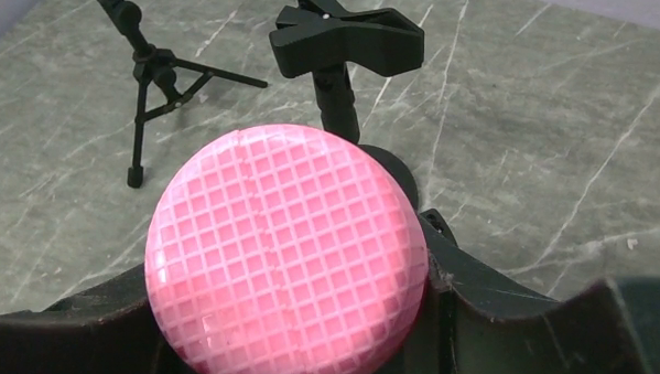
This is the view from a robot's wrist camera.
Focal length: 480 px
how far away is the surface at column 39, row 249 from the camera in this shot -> ~46.9 centimetres
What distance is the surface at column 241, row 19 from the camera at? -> ~57.9 centimetres
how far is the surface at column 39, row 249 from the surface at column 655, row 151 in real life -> ~58.6 centimetres
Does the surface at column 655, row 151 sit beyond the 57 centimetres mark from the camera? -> No
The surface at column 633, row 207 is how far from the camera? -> ~40.5 centimetres
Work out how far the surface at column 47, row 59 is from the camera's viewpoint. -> ~59.3 centimetres
